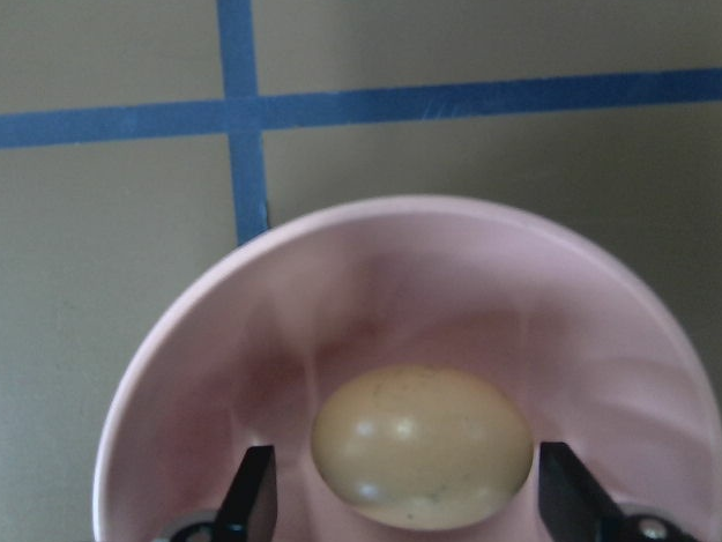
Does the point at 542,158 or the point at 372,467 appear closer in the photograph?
the point at 372,467

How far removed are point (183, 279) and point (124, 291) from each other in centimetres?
1.8

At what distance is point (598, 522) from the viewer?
0.112 meters

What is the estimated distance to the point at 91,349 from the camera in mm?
163

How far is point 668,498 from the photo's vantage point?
0.128 meters

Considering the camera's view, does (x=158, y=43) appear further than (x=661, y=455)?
Yes

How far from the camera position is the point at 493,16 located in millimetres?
157

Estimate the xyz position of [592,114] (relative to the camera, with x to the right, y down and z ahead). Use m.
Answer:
(0.070, -0.047, 0.160)

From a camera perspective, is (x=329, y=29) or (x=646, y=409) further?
(x=329, y=29)

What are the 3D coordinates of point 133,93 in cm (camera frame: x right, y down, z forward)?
(-6.6, -5.2, 15.6)

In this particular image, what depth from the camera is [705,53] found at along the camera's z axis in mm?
159

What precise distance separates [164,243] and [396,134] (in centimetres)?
7.6

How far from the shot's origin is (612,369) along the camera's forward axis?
134mm

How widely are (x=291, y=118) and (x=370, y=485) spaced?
0.104 meters

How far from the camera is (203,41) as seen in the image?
155 millimetres

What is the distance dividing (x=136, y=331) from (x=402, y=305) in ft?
0.264

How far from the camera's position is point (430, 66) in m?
0.157

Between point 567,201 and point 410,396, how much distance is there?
7.8cm

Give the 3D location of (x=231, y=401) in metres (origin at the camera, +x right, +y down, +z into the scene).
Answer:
(-0.036, 0.037, 0.150)

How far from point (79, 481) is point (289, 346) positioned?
0.271 ft

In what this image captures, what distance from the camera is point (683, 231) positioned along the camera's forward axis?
16.5cm
